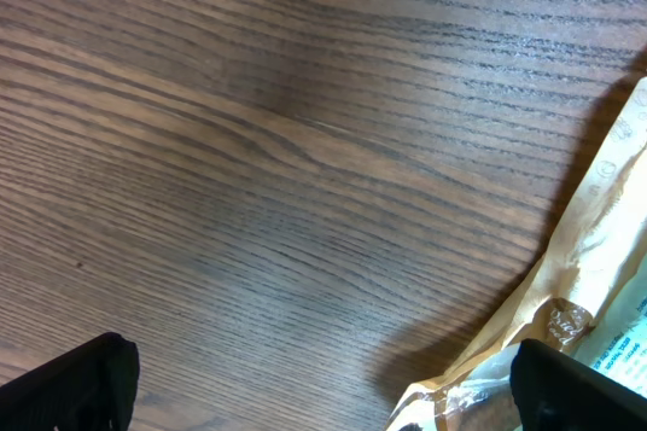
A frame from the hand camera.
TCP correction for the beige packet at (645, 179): 10.7 centimeters right, 2.8 centimeters up
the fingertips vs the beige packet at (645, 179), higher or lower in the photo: lower
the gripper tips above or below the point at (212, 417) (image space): above
